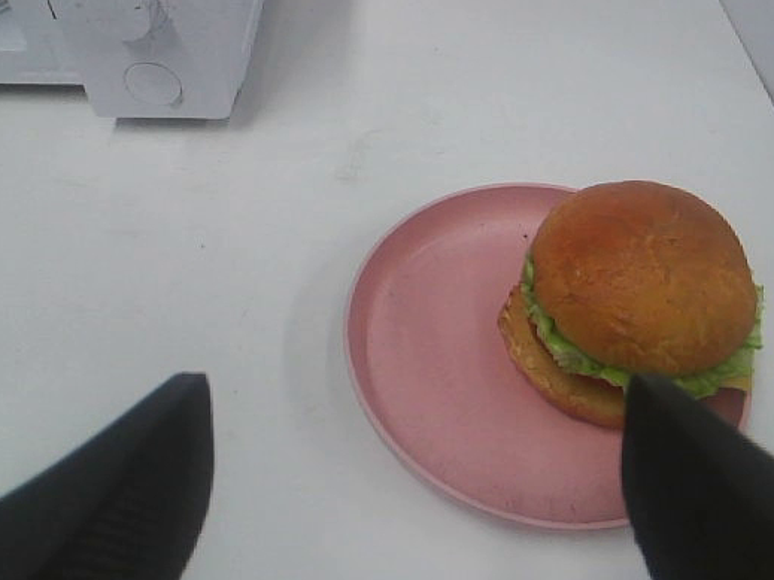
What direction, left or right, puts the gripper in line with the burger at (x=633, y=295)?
Right

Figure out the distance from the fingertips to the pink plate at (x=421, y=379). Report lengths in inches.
Approximately 10.8 inches

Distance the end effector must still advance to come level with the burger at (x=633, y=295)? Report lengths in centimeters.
Approximately 18.1 centimeters

